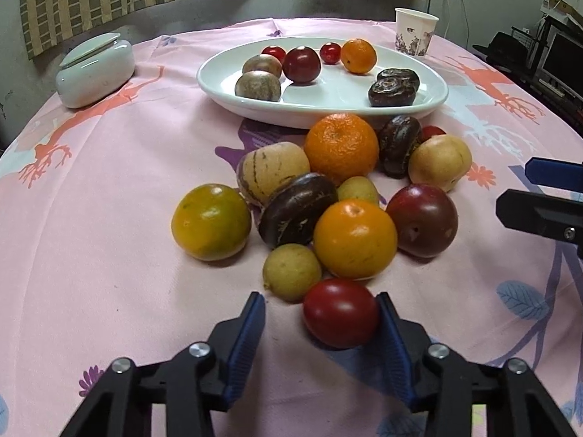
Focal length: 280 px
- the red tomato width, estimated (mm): 31
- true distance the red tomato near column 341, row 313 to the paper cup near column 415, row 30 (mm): 434
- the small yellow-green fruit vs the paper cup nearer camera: small yellow-green fruit
